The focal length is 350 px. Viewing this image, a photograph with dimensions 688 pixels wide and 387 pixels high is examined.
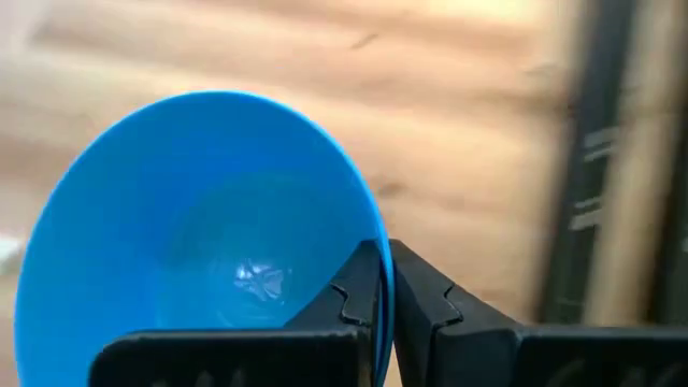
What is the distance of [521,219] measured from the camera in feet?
0.65

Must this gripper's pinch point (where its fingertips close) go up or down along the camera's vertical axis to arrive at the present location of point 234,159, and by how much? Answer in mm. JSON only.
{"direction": "up", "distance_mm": 32}

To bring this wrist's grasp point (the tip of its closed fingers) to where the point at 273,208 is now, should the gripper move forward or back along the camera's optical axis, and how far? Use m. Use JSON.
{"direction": "forward", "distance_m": 0.032}

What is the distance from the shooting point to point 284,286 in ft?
0.45

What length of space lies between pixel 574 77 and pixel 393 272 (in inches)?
7.36

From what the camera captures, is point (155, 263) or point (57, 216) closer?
point (57, 216)

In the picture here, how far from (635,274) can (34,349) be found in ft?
0.87

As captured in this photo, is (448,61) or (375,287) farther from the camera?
(448,61)

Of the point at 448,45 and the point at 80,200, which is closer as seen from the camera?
the point at 80,200

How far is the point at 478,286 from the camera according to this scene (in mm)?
195

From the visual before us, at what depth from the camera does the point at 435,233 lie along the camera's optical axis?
0.20 meters

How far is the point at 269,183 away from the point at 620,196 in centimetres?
19.2

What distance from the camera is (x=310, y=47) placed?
213mm

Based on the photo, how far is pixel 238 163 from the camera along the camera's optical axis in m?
0.14

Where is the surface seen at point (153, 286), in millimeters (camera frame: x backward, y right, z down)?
(-140, -80, 37)

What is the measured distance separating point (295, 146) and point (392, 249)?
53 millimetres

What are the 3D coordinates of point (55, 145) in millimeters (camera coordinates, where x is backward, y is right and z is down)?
(-223, -192, -32)

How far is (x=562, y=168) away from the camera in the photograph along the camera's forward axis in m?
0.20

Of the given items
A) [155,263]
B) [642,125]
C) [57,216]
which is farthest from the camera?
[642,125]

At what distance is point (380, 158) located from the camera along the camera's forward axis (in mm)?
205

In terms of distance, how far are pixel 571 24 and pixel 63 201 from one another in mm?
263

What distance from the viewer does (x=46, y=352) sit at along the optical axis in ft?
0.35

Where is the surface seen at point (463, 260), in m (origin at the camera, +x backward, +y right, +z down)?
(-0.197, 0.064, 0.037)

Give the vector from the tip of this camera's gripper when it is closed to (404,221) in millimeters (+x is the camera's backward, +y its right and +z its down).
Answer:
(-92, 21, -3)

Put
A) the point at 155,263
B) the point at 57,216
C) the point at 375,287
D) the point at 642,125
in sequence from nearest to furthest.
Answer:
the point at 375,287 < the point at 57,216 < the point at 155,263 < the point at 642,125

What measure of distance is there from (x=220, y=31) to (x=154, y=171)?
130 mm

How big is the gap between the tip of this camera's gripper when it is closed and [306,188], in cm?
4.5
